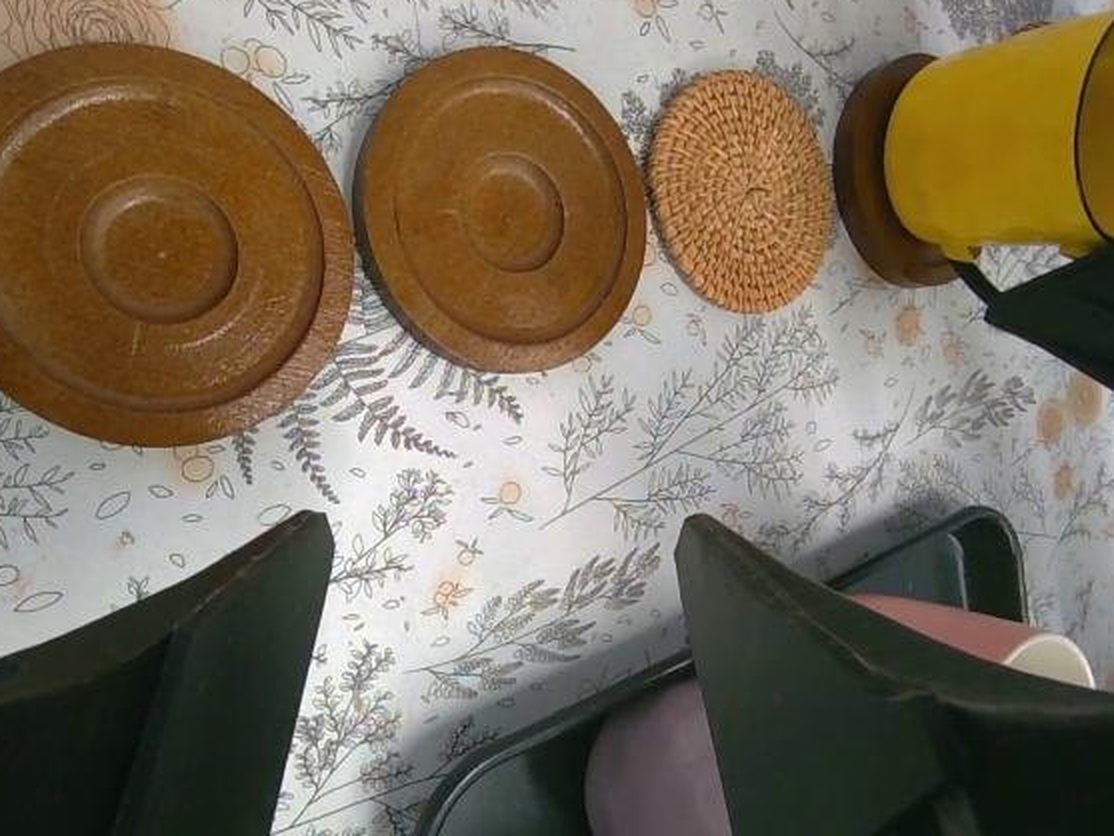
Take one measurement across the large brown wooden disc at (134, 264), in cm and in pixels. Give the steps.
Physical size ≈ 10.6 cm
Opposite edges: (134, 47), (134, 443)
Size in pixels = 443 - 47 = 396 px
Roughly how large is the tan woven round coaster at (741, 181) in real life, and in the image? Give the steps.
Physical size ≈ 9.7 cm
Opposite edges: (718, 73), (765, 308)
Size in pixels = √((765 - 718)² + (308 - 73)²) = 240 px
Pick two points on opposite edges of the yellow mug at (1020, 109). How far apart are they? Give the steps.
Physical size ≈ 8.1 cm
Opposite edges: (1018, 35), (1025, 243)
Size in pixels = √((1025 - 1018)² + (243 - 35)²) = 208 px
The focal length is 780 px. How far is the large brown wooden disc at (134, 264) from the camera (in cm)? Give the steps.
Distance = focal length × physical size / size in pixels = 780 × 10.6 / 396 = 20.9 cm
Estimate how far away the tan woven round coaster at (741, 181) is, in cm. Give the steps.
Distance = focal length × physical size / size in pixels = 780 × 9.7 / 240 = 31.5 cm
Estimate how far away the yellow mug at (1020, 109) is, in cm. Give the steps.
Distance = focal length × physical size / size in pixels = 780 × 8.1 / 208 = 30.4 cm
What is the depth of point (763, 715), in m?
0.100
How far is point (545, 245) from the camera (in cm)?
27.7
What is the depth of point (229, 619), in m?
0.098
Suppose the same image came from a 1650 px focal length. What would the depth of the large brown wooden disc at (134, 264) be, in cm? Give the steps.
Distance = focal length × physical size / size in pixels = 1650 × 10.6 / 396 = 44.2 cm
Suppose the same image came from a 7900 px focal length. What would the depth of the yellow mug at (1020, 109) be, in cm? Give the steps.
Distance = focal length × physical size / size in pixels = 7900 × 8.1 / 208 = 307.6 cm
